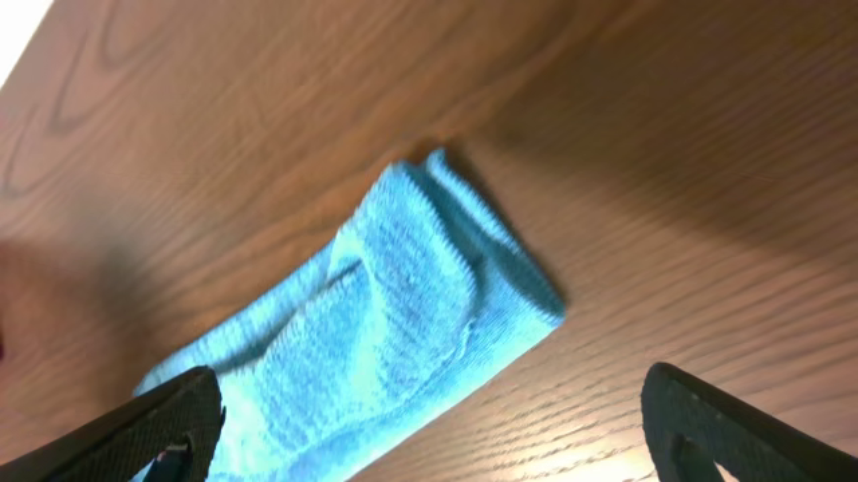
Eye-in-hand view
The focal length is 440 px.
Query: Compute the lateral displacement of the cloth near (421,301) from the center of the fingertips. Report lengths in cm.
Result: left by 0.2 cm
Query: Tell me whether the jaws would still fall short of the cloth near (421,301) once pushed 4.3 cm along their axis.
[A] Yes
[B] No
Result: A
